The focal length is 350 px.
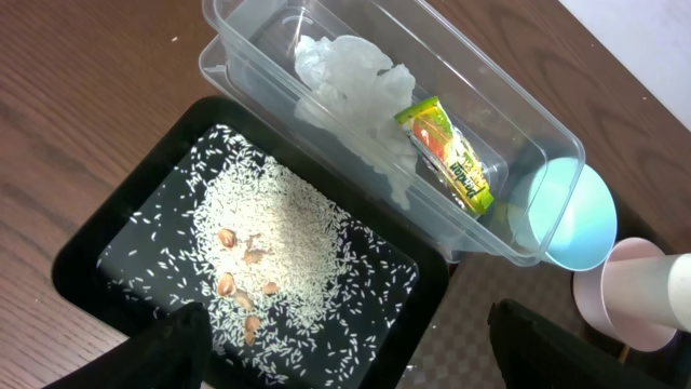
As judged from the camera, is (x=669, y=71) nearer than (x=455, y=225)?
No

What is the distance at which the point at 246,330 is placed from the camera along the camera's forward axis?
30.1cm

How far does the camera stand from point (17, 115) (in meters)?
0.281

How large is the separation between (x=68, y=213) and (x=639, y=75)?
718 millimetres

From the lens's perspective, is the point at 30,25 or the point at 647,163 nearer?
the point at 30,25

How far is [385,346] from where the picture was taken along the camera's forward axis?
13.10 inches

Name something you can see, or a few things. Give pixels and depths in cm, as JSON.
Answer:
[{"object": "black rice tray", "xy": [68, 256], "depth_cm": 25.9}]

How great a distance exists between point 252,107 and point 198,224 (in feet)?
0.385

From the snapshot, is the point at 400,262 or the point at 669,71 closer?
the point at 400,262

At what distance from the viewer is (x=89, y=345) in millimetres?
269

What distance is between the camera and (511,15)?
18.04 inches

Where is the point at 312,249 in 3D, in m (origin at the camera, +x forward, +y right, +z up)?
(0.328, -0.033, -0.050)

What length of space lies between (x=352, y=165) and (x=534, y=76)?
302 mm

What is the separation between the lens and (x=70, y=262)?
261 mm

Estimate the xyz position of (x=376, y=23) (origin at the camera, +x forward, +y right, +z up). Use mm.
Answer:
(331, 27, 163)

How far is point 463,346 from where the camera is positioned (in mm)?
357

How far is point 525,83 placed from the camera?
44.5 cm

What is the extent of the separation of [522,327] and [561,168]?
0.957 ft
